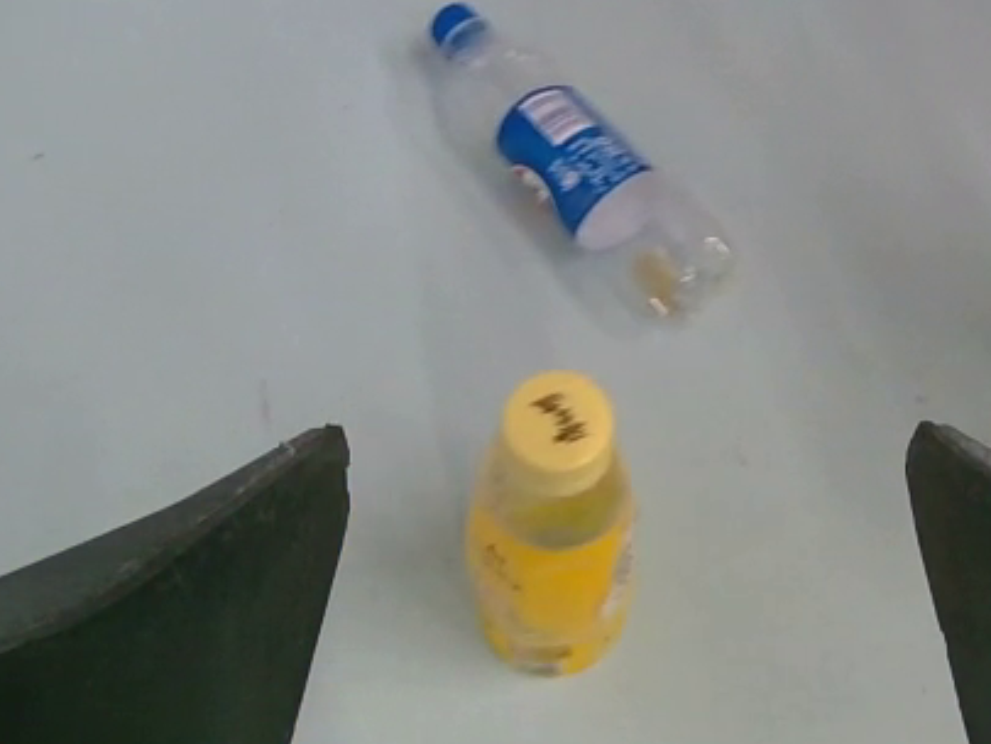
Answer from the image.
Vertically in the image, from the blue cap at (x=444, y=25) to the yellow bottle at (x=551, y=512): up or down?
down
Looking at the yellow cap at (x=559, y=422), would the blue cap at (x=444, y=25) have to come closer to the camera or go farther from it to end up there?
closer
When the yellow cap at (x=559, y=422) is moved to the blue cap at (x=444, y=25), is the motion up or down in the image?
up
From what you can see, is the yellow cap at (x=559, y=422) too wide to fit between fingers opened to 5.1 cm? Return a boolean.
false
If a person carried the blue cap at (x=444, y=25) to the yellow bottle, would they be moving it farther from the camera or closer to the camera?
closer
